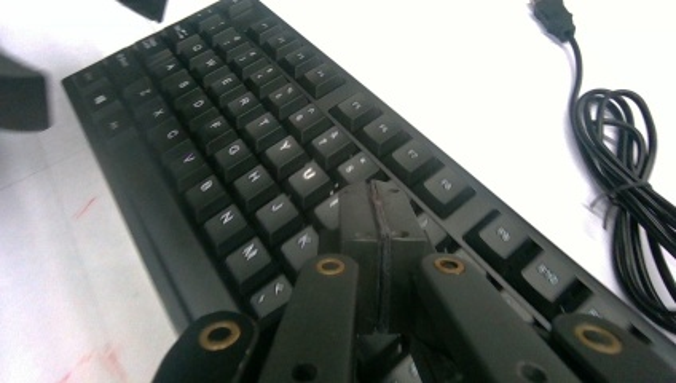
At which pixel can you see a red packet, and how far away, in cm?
Not in view.
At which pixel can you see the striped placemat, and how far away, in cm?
Not in frame.
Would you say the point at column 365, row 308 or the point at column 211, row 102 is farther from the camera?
The point at column 211, row 102.
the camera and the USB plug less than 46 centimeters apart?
Yes.
